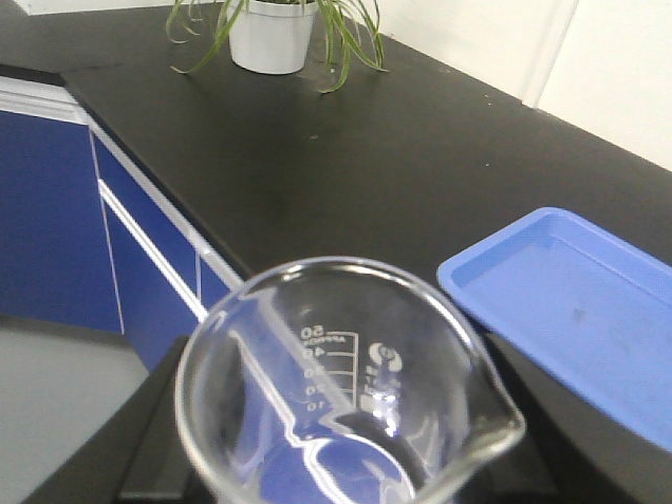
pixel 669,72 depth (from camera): 0.848 meters
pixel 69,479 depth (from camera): 0.073 meters
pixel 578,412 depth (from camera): 0.088 meters
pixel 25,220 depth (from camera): 1.053 meters
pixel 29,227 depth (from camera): 1.065 meters
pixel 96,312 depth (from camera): 1.233 meters
